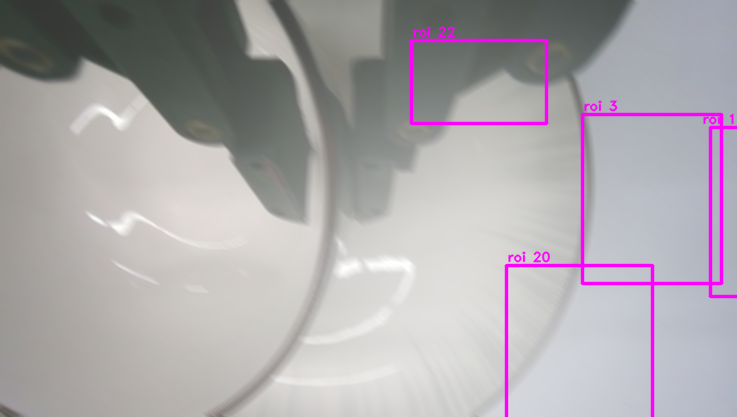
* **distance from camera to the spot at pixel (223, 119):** 6.6 centimeters.
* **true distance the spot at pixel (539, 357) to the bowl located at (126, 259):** 15.9 centimeters.
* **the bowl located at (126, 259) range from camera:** 13.8 centimeters.
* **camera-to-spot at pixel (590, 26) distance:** 5.0 centimeters.
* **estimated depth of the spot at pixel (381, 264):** 13.9 centimeters.
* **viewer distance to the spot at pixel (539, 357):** 14.2 centimeters.
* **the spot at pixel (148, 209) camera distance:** 14.3 centimeters.
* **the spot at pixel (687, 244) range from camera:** 12.8 centimeters.
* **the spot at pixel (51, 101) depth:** 12.6 centimeters.
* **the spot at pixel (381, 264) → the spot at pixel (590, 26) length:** 10.3 centimeters.
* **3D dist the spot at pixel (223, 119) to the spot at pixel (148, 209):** 9.8 centimeters.
